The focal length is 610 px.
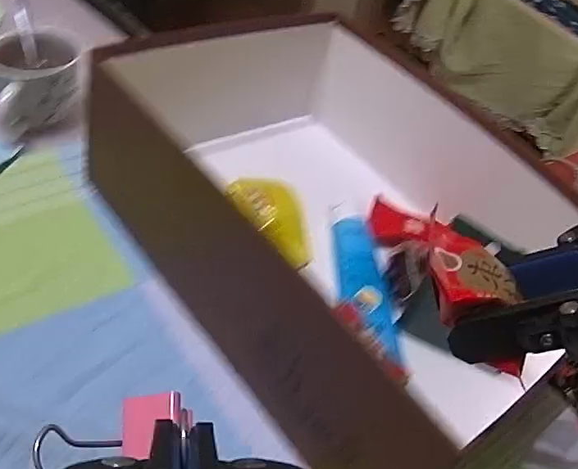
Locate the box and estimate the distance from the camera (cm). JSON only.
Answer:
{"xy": [200, 224], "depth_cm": 34.2}

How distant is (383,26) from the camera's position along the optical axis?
2229mm

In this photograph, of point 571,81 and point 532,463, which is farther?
point 571,81

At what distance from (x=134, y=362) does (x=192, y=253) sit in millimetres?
76

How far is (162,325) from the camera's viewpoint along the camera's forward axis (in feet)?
1.265

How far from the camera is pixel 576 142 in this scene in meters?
1.726

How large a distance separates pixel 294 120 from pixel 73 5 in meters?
0.346

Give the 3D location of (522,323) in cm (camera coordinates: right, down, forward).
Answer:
(8.3, 3.0, 20.4)

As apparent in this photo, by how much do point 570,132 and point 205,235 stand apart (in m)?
1.707

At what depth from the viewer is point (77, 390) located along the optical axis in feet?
1.101

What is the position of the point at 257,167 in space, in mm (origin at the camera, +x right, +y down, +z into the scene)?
(-27, -58, 524)

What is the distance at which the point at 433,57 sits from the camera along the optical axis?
1.991m

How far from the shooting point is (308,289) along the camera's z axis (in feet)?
0.920

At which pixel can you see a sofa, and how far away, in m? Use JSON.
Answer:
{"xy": [486, 38], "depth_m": 1.840}

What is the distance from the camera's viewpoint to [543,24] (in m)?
1.683

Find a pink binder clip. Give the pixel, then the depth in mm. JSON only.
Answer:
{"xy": [148, 429], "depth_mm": 141}

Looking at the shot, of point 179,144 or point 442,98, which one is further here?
point 442,98

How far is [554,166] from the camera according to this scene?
862 millimetres

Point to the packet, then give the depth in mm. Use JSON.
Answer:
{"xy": [475, 277], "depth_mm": 220}

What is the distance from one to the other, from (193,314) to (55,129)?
0.760 feet

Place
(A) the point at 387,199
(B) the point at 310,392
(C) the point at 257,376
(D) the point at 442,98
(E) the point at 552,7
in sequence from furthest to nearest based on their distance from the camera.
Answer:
1. (E) the point at 552,7
2. (A) the point at 387,199
3. (D) the point at 442,98
4. (C) the point at 257,376
5. (B) the point at 310,392
